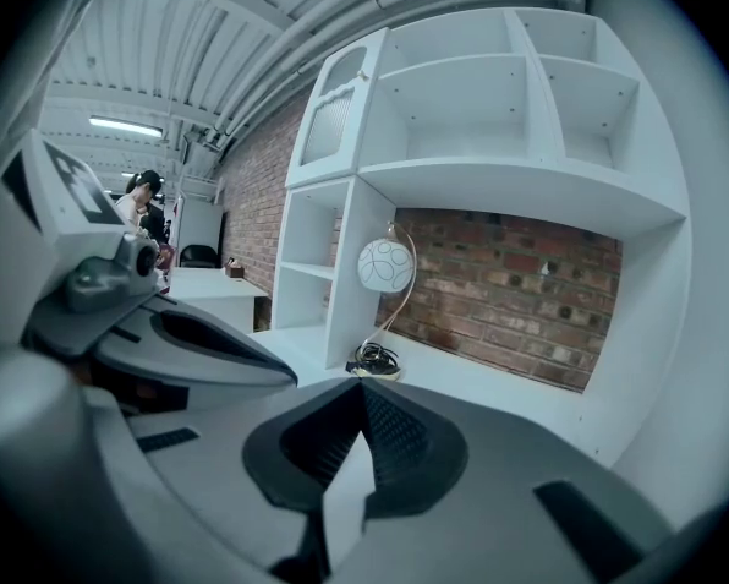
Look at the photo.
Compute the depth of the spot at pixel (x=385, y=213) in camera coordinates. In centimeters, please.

It's about 53.5 cm away.

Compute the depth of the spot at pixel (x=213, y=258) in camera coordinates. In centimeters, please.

It's about 186.5 cm away.

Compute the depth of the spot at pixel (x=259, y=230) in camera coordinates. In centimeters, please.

It's about 133.4 cm away.

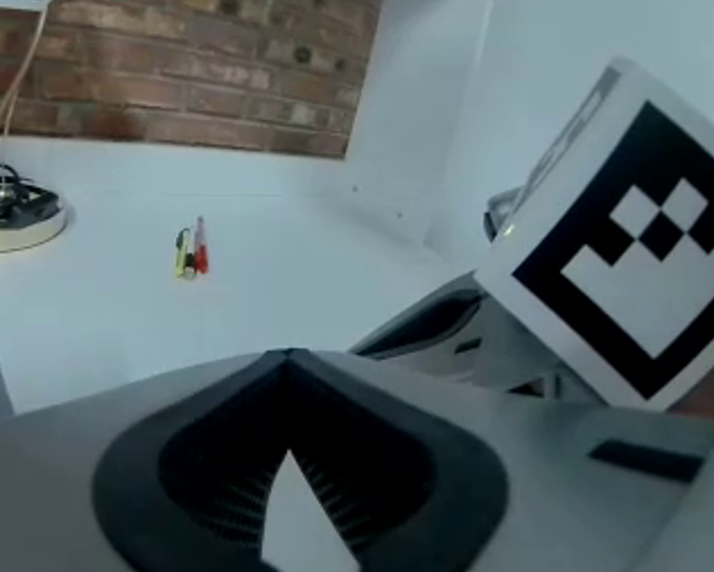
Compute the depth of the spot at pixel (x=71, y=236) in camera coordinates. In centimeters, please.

It's about 30.4 cm away.

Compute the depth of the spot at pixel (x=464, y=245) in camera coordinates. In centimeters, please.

It's about 57.2 cm away.

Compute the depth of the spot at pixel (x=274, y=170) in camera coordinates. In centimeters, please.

It's about 58.7 cm away.

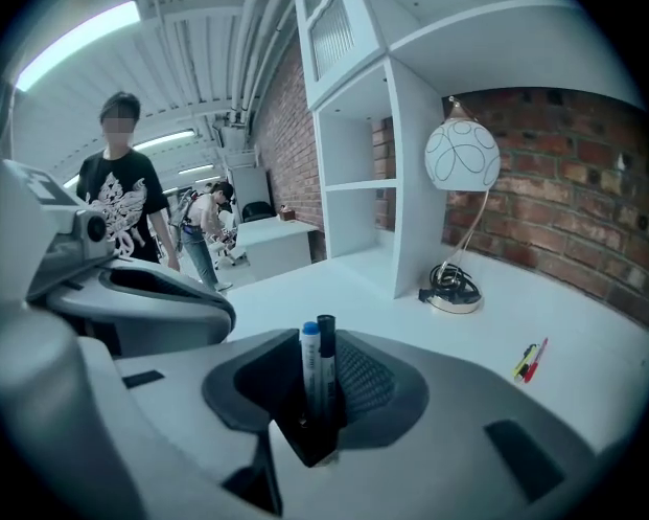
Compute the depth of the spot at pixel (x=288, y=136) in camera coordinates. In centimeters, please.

It's about 123.0 cm away.

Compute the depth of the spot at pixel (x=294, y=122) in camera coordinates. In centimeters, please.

It's about 106.9 cm away.

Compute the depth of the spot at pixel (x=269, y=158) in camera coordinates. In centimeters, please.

It's about 198.2 cm away.

